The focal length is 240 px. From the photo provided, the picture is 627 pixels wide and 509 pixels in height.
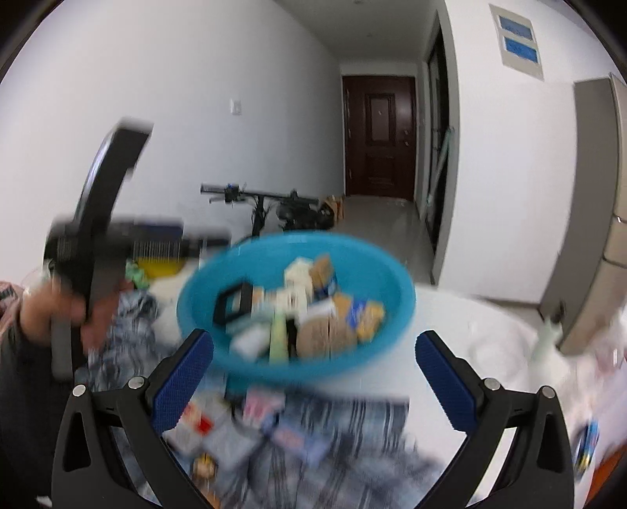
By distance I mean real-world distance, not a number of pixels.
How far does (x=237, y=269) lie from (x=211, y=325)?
134mm

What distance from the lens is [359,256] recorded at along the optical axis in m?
0.44

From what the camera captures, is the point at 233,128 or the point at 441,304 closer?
the point at 441,304

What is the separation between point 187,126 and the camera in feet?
2.86

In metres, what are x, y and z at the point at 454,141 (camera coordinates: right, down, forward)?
(0.873, -0.741, 1.161)

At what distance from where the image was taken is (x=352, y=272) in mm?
448

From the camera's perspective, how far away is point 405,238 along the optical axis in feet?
8.40

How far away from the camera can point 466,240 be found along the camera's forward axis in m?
1.30

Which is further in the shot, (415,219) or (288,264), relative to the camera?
(415,219)

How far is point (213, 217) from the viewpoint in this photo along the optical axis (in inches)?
46.98

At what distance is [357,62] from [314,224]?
336.8 cm

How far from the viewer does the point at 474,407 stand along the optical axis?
55 mm

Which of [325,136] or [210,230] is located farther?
[325,136]

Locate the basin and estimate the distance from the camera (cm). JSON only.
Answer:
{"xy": [392, 298], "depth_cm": 33.5}

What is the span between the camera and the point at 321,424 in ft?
0.78

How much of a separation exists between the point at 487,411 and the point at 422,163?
3.54m

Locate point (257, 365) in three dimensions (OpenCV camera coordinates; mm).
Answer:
(-53, 99, 212)

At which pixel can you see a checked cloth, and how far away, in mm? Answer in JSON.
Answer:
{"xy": [353, 450], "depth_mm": 201}

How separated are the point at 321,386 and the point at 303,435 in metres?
0.08
